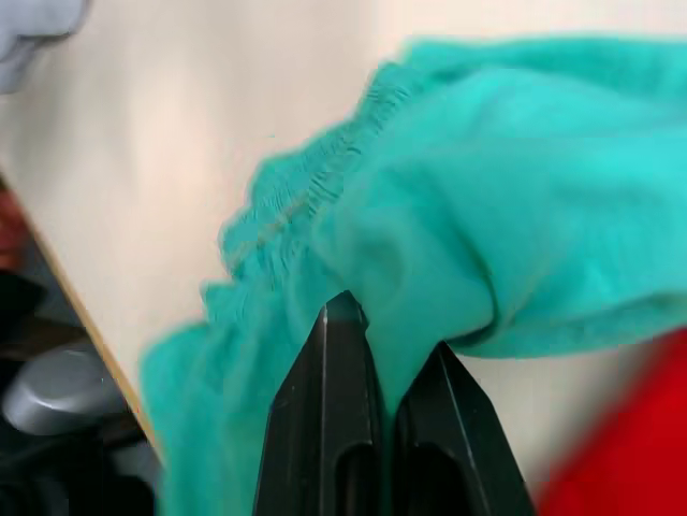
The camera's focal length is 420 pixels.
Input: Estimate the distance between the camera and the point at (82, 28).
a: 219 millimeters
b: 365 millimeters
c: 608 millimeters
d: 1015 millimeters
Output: b: 365 millimeters
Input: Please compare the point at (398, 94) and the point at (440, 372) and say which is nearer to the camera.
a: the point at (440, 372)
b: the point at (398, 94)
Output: a: the point at (440, 372)
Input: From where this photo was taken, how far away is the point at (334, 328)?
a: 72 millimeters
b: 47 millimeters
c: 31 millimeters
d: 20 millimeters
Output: a: 72 millimeters
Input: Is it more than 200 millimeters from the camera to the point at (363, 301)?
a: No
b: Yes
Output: a: No
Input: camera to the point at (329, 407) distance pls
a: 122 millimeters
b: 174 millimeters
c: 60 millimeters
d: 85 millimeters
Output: c: 60 millimeters
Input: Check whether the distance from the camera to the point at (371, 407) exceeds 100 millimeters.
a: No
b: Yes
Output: a: No
